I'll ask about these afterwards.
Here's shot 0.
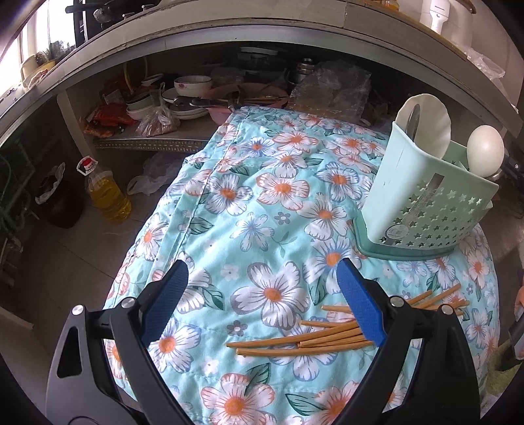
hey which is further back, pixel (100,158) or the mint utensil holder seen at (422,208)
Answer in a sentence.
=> In this photo, of pixel (100,158) and the mint utensil holder seen at (422,208), the more distant one is pixel (100,158).
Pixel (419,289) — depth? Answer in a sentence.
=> The camera is separated from pixel (419,289) by 0.177 m.
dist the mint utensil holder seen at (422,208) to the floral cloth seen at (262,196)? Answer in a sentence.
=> The direct distance between the mint utensil holder seen at (422,208) and the floral cloth seen at (262,196) works out to 0.183 m.
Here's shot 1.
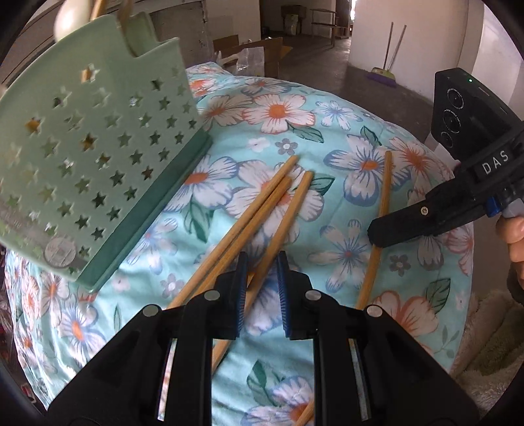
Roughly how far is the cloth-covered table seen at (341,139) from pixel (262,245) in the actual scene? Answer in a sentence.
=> From the cloth-covered table seen at (341,139) to pixel (262,245) it is 0.118 m.
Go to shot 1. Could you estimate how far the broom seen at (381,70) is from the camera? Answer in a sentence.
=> The distance from the camera to the broom seen at (381,70) is 1.472 m.
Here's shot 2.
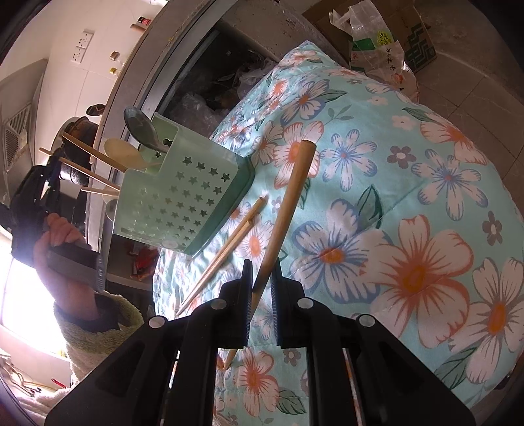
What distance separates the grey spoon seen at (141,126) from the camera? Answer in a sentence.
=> The grey spoon seen at (141,126) lies at roughly 0.187 m from the camera.
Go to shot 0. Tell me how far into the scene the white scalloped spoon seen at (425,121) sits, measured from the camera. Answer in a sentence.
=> Along the camera's viewing axis, the white scalloped spoon seen at (425,121) is 0.125 m out.
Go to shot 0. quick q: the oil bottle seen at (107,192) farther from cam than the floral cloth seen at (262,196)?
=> yes
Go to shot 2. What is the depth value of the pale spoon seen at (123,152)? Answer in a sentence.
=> The z-distance from the camera to the pale spoon seen at (123,152) is 0.196 m.
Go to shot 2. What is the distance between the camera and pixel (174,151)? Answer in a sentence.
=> The estimated depth of pixel (174,151) from the camera is 0.190 m.
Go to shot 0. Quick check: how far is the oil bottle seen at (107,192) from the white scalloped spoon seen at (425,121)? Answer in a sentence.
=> The 3D distance between the oil bottle seen at (107,192) and the white scalloped spoon seen at (425,121) comes to 1.009 m.
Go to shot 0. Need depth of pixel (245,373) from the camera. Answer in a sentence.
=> Measured from the camera, pixel (245,373) is 0.134 m away.
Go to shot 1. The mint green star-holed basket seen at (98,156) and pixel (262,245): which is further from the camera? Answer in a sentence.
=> Between the mint green star-holed basket seen at (98,156) and pixel (262,245), the greater distance from the camera belongs to pixel (262,245).
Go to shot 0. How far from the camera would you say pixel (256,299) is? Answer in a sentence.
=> Relative to the camera, pixel (256,299) sits at a depth of 0.181 m.
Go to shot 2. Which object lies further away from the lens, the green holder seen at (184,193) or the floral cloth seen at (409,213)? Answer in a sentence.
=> In terms of distance to the camera, between the green holder seen at (184,193) and the floral cloth seen at (409,213) the larger belongs to the green holder.
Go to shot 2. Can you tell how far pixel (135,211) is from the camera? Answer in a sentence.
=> From the lens, pixel (135,211) is about 0.217 m away.
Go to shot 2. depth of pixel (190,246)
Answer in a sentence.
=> Pixel (190,246) is at a depth of 0.294 m.
